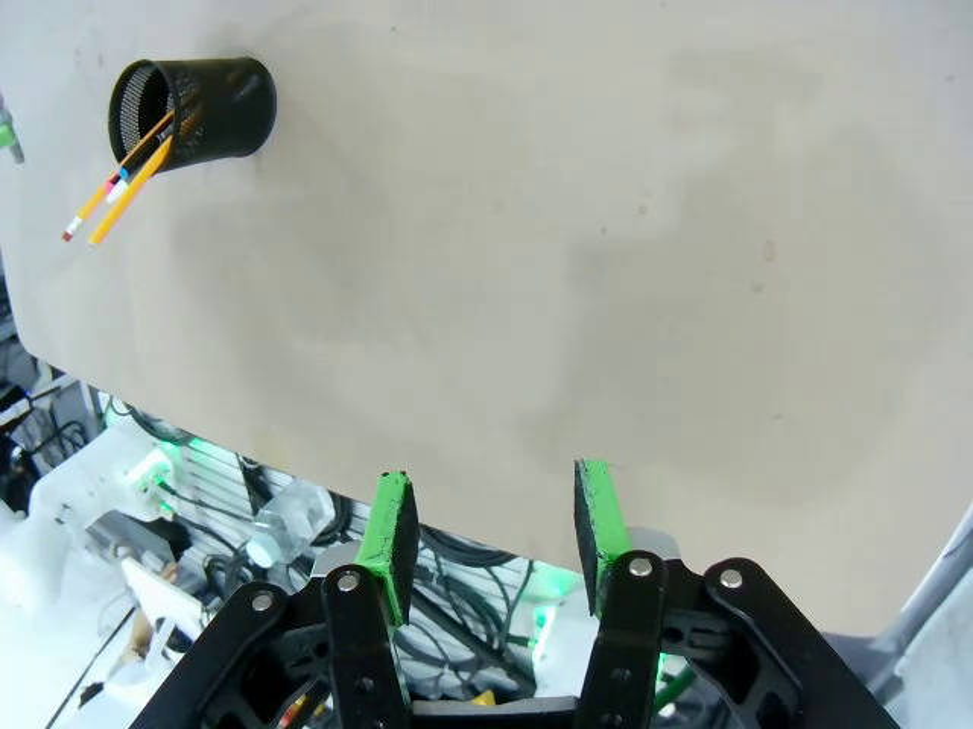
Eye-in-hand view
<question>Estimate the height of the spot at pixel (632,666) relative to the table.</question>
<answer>roughly 27.3 cm</answer>
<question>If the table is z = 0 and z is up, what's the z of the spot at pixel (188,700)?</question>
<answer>roughly 30.5 cm</answer>
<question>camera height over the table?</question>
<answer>roughly 32.6 cm</answer>
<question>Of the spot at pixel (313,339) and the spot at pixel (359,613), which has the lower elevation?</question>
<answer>the spot at pixel (313,339)</answer>
